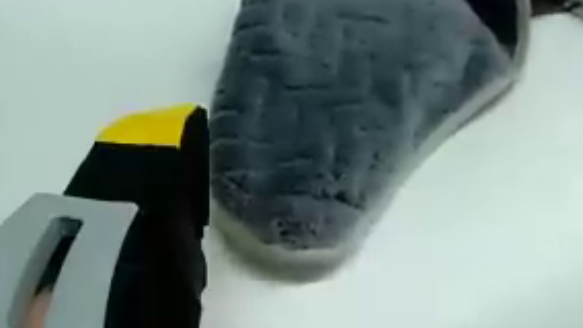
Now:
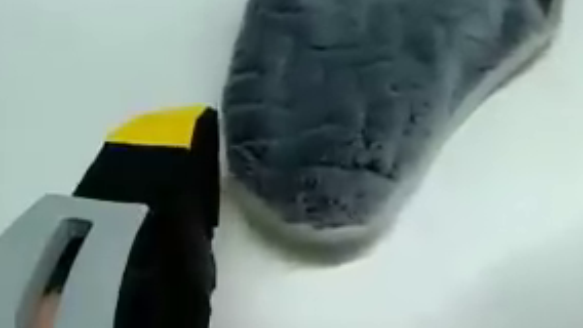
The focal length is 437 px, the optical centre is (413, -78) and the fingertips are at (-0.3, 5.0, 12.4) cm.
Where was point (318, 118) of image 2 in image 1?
[291, 152]
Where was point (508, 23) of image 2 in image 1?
[471, 67]
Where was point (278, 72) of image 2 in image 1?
[255, 111]
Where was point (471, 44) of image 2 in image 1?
[434, 88]
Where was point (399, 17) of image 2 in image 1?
[368, 62]
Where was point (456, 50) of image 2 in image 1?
[420, 94]
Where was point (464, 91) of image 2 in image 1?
[427, 131]
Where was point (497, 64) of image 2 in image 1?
[459, 107]
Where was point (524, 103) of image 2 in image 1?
[487, 143]
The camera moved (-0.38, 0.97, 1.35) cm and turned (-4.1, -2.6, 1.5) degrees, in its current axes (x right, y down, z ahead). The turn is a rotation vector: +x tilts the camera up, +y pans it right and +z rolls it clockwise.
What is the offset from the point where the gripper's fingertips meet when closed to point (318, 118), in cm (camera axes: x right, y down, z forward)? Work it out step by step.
In image 1: (291, 152)
Lens distortion: too large to triangulate
Depth ≈ 11.8 cm
Right of the camera ≈ -2.8 cm
Down from the camera ≈ 5.8 cm
From the fingertips = (right, down, depth) - fingertips = (-2.8, 5.8, 11.8) - (-0.3, 5.0, 12.4) = (-2.5, 0.8, -0.6) cm
Is that point where the fingertips would close? maybe
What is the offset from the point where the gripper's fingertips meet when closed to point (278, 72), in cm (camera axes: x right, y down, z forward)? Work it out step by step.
In image 1: (255, 111)
Lens distortion: too large to triangulate
Depth ≈ 12.9 cm
Right of the camera ≈ -4.3 cm
Down from the camera ≈ 4.8 cm
From the fingertips = (right, down, depth) - fingertips = (-4.3, 4.8, 12.9) - (-0.3, 5.0, 12.4) = (-4.0, -0.2, 0.5) cm
Is that point where the fingertips would close? maybe
